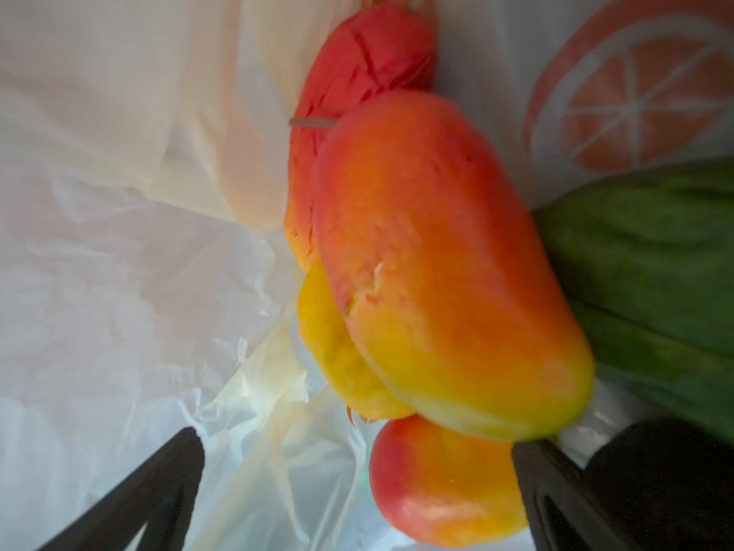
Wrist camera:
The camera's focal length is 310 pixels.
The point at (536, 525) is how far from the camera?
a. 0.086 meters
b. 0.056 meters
a. 0.086 meters
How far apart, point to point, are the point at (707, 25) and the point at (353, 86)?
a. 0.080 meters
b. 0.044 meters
a. 0.080 meters
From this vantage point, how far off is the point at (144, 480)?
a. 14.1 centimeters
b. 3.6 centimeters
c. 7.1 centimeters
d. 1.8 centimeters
c. 7.1 centimeters
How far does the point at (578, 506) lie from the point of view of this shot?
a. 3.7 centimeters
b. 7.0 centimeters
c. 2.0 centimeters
b. 7.0 centimeters
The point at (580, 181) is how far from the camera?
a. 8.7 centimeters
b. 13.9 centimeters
a. 8.7 centimeters
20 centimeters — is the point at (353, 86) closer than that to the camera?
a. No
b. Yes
b. Yes
